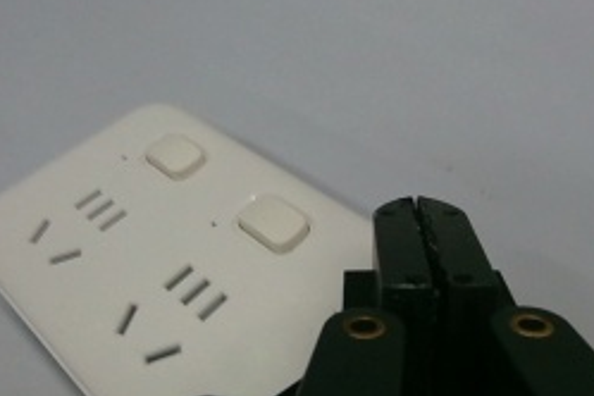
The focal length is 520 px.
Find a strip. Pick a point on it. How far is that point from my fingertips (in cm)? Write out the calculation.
Where the fingertips would meet: at (409, 239), depth ≈ 11.2 cm
Strip: at (89, 270), depth ≈ 12.5 cm
Forward = object depth - fingertip depth = 12.5 - 11.2 = 1.3 cm
Right of the fingertips ≈ -7.6 cm
Down from the fingertips ≈ 0.8 cm
Straight-line distance = √(forward² + right² + down²) = √(1.3² + (-7.6)² + 0.8²) = 7.8 cm
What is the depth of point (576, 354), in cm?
6.3
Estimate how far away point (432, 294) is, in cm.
7.7
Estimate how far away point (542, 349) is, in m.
0.06
